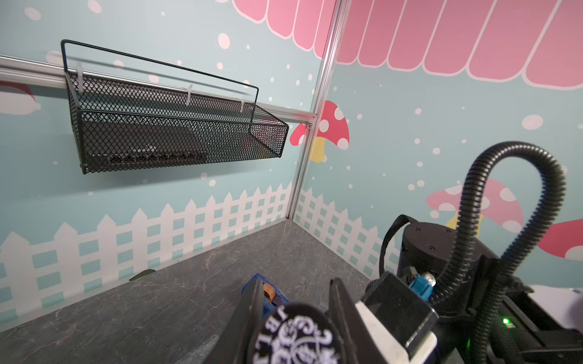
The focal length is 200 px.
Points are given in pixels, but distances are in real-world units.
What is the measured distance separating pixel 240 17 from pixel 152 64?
0.783 ft

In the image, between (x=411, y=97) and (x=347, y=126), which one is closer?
(x=411, y=97)

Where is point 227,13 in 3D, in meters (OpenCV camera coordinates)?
(-0.158, -0.362, 0.480)

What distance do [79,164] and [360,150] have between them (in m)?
0.73

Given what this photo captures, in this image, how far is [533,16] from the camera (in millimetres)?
441

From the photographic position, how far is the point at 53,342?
0.36 metres

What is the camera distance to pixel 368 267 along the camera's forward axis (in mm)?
745

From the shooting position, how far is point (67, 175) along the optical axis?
1.236 ft

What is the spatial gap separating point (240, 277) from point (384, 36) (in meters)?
0.81

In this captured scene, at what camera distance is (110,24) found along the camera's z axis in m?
0.35

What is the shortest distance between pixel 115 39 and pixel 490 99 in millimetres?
810

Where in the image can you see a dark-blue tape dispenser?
(268,293)

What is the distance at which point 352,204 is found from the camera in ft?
2.52

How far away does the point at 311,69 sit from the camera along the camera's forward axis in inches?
29.53

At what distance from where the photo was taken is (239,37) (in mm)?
520

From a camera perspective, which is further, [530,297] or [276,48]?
[276,48]

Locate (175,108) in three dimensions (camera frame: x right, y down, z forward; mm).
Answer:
(-252, -136, 430)

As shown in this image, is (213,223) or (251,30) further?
(213,223)
